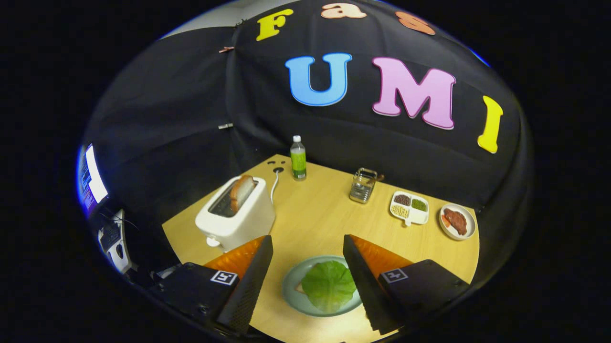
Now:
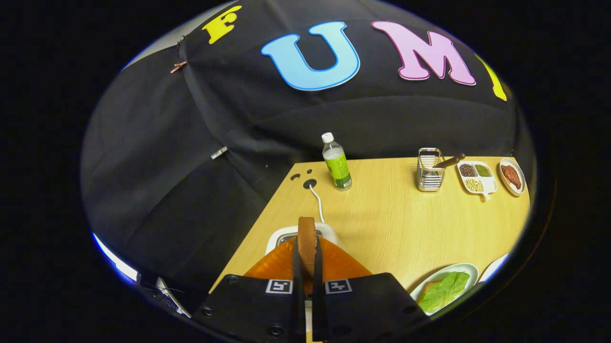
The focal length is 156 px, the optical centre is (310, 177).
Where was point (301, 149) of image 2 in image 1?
[285, 145]
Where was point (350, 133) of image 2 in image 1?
[322, 144]
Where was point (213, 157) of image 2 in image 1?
[219, 127]
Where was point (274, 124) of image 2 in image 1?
[273, 119]
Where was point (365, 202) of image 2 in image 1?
[304, 191]
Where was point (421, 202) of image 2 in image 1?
[345, 206]
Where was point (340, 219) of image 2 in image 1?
[282, 197]
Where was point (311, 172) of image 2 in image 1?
[284, 163]
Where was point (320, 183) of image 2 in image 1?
[284, 171]
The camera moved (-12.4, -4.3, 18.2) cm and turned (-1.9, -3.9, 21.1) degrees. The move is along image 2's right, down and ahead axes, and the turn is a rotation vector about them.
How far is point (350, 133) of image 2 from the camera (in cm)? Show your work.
In image 1: (322, 144)
Lens distortion: too large to triangulate
Estimated depth: about 56.5 cm
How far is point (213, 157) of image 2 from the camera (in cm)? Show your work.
In image 1: (219, 127)
Lens distortion: too large to triangulate
Estimated depth: about 70.0 cm
